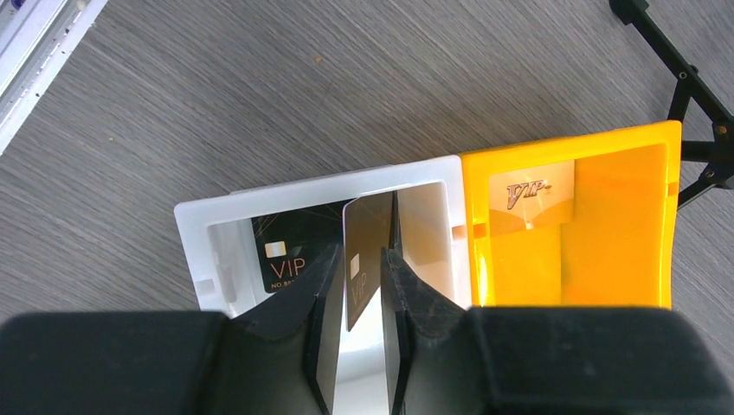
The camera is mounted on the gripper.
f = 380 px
Is the gripper lined up with the white bin at 201,233 to within 30 mm? Answer in JSON. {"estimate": false}
how much further does the gripper need to advance to be level with the black card at 281,259
In mm, please. No need to be exact. Answer in JSON. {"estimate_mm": 35}
Determine whether the gold card at 530,190 is within 400 mm of the end-effector fingertips. Answer in JSON. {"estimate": true}
How much farther forward along the approach axis is the orange bin at 606,259 than the fingertips? In mm, please. No need to be exact. Answer in JSON. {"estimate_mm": 45}
Should the hand be moved left or right to match up with the orange bin at 606,259? Answer in JSON. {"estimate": "right"}
Side of the black card at 281,259 with respect to the end effector: left or right? Answer in JSON. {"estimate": "left"}
Where is the microphone stand at 692,95 left-right relative to the gripper fingers, and how far? In mm, please. No need to be exact. Answer in JSON. Count right as positive. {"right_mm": 206}
how far ahead of the gripper tips is the microphone stand at 692,95 along its axis
In mm, please. No need to be exact. Answer in JSON. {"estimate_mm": 119}
